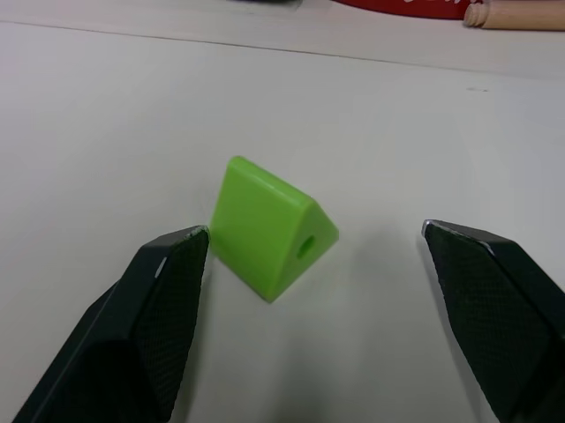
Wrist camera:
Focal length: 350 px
distance from point (184,294) to the light green block located at (266,225) is roughly 3 cm
The camera sees point (483,278) at a depth of 7 cm.
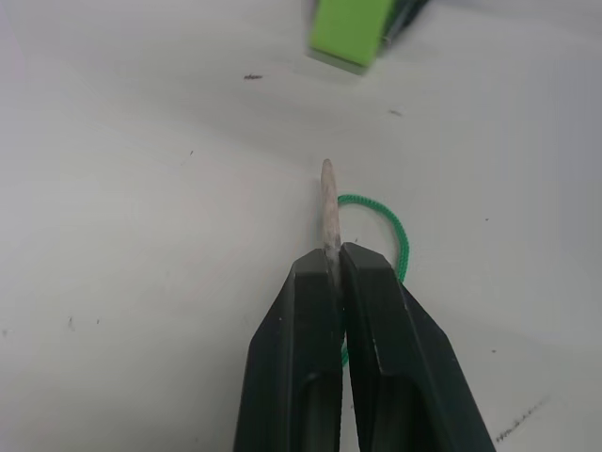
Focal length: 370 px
distance from the light green plastic cube located at (351,33) to point (171,266) is roughly 12 cm
The camera sees point (388,301) at a depth of 7 cm.
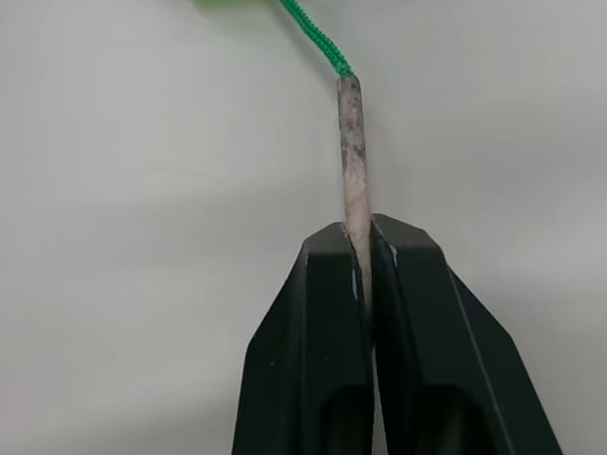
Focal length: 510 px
distance from point (310,223) to point (183,181) is roughly 3 cm
The camera sees point (190,189) at a depth of 11 cm.
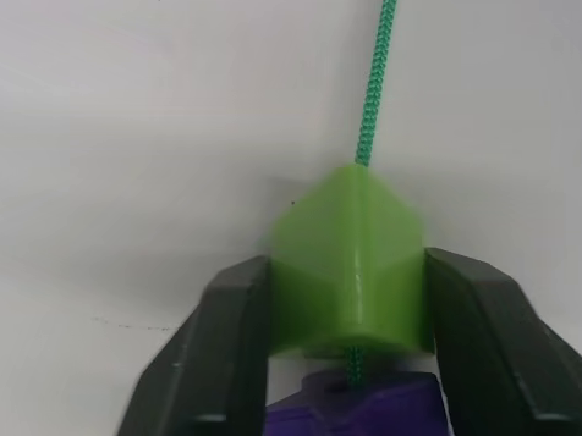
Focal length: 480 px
distance from point (383,391) to the light green block located at (349,281) is roughly 2 cm
The camera sees the light green block located at (349,281) at a depth of 8 cm.
